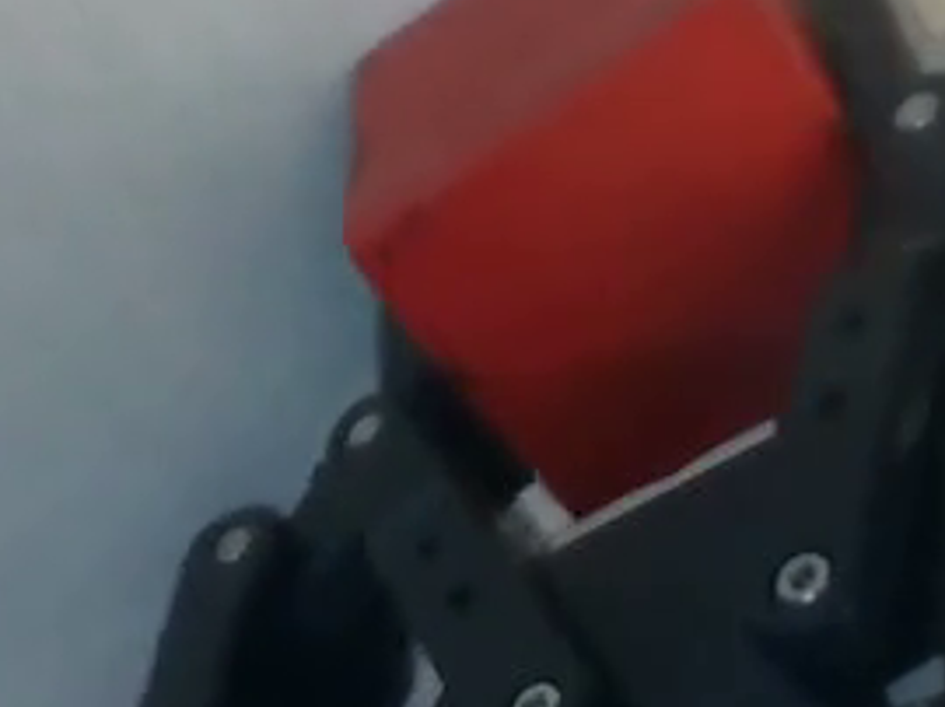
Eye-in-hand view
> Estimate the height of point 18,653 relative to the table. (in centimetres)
Its height is 0.0cm.
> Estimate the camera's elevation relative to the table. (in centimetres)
The camera is at 24.6cm.
